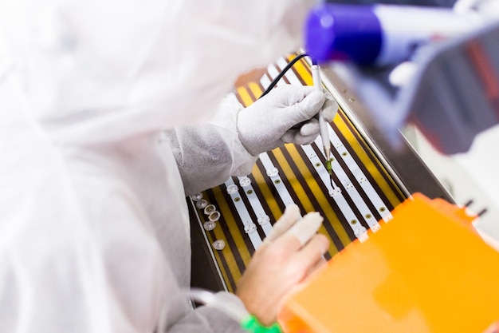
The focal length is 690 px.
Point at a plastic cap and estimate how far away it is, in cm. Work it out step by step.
Pixel: (343, 33)
Endpoints: (305, 30), (382, 37)
Size in pixels = sqrt((382 - 305)^2 + (37 - 30)^2) = 77 px
Physical size: about 6.1 cm
Distance = focal length * physical size / size in pixels = 690 * 6.1 / 77 = 54.7 cm
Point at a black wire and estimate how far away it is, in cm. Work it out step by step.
Pixel: (284, 72)
Endpoints: (258, 97), (308, 53)
Size in pixels = sqrt((308 - 258)^2 + (97 - 53)^2) = 67 px
Physical size: about 9.8 cm
Distance = focal length * physical size / size in pixels = 690 * 9.8 / 67 = 100.9 cm
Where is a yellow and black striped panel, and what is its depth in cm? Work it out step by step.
Pixel: (297, 188)
Endpoints: (208, 240), (367, 146)
Size in pixels = sqrt((367 - 208)^2 + (240 - 146)^2) = 185 px
Physical size: about 24.7 cm
Distance = focal length * physical size / size in pixels = 690 * 24.7 / 185 = 92.1 cm
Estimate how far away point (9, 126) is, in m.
0.634
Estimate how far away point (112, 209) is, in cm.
64.6
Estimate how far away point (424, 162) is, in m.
0.882
